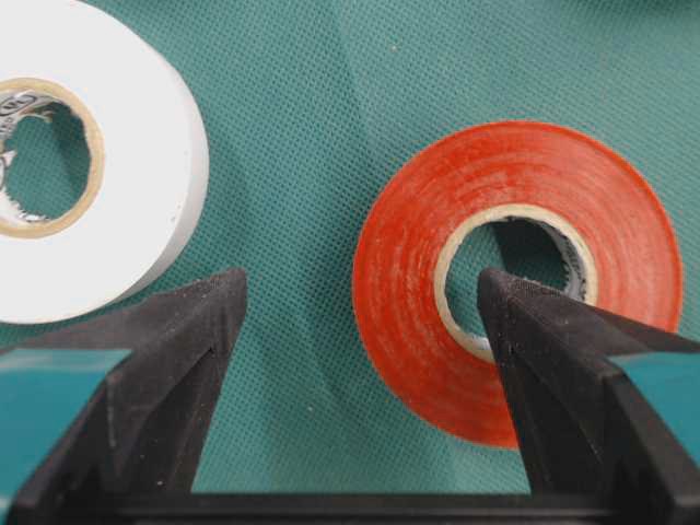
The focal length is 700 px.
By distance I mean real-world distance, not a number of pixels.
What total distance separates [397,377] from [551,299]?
0.040 metres

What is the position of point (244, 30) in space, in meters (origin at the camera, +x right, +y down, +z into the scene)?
(-0.024, -0.057, 0.174)

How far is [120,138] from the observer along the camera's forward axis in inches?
6.14

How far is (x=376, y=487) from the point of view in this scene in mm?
177

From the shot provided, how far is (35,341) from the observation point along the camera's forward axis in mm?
108

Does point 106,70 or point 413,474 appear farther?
point 413,474

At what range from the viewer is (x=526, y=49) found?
171 mm

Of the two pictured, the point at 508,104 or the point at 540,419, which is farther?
the point at 508,104

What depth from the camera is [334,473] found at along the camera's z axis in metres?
0.177

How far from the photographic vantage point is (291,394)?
177 millimetres

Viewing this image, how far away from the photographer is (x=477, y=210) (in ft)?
0.506

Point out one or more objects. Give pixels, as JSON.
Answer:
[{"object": "white roll", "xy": [88, 153]}]

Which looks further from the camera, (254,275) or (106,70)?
(254,275)

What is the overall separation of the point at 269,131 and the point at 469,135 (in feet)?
0.167

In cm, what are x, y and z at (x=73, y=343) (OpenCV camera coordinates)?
(-4.1, 1.3, 10.7)

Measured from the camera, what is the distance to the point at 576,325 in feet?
0.391

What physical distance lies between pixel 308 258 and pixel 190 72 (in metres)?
0.055

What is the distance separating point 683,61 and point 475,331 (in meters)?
0.083
